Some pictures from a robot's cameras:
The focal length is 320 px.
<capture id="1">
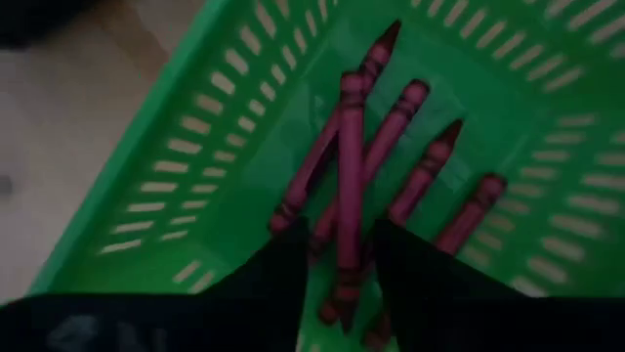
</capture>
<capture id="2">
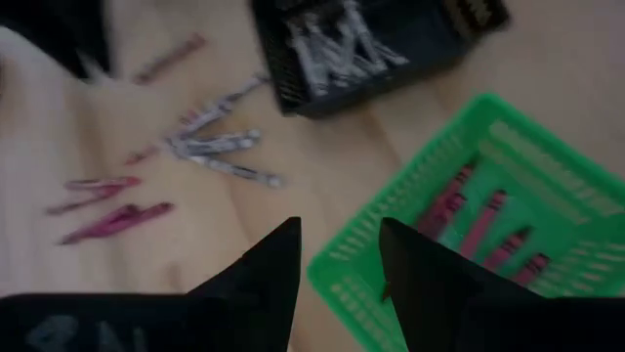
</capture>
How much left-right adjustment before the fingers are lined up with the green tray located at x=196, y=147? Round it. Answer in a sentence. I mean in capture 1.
To line the gripper up with the green tray located at x=196, y=147, it needs to move 0.05 meters to the left.

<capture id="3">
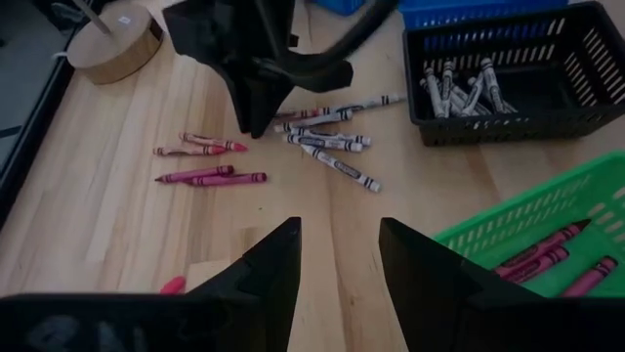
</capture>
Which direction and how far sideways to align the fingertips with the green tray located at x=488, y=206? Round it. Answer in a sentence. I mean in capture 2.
The left/right displacement of the green tray located at x=488, y=206 relative to the tool tip is 0.11 meters to the right.

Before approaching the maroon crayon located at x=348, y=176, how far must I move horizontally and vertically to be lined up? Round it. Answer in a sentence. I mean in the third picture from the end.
Pointing the fingers straight at the maroon crayon located at x=348, y=176 calls for a shift of 0.00 meters to the right and 0.02 meters up.

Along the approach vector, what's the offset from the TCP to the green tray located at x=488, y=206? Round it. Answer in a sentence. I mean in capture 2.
Along where the gripper points, the separation between its tips and the green tray located at x=488, y=206 is 0.10 meters.

